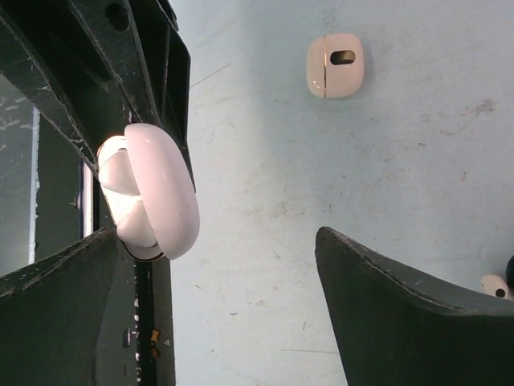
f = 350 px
The side of the gripper that the tiny white earbud seen at (492, 283) is on is the right.
To be level with the tiny white earbud seen at (492, 283), the gripper must still advance 0.018 metres.
